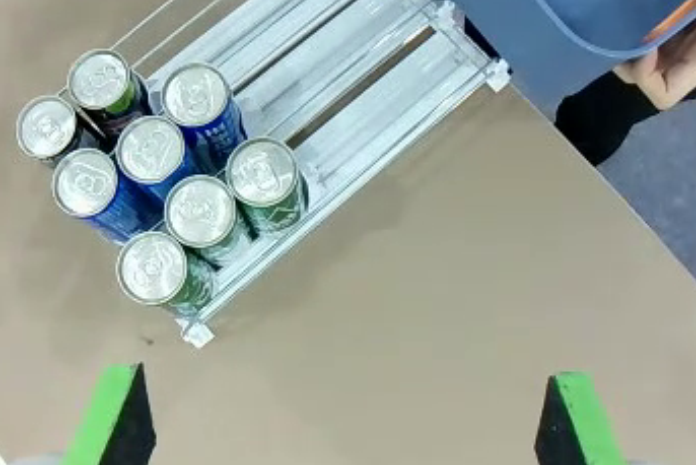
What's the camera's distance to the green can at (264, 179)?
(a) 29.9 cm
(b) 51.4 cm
(b)
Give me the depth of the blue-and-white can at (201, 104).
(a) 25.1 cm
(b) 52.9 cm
(b)
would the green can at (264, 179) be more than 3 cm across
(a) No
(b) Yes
(b)
